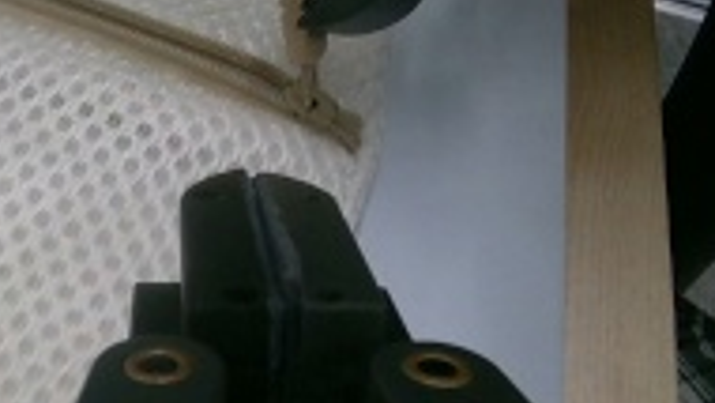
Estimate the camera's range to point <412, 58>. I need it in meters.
0.176 meters
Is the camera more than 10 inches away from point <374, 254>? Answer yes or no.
no
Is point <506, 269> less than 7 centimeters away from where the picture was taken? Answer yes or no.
no
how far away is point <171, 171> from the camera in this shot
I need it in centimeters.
13.7 centimeters
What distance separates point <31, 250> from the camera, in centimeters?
12.3 centimeters
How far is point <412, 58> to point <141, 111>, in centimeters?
6.2 centimeters
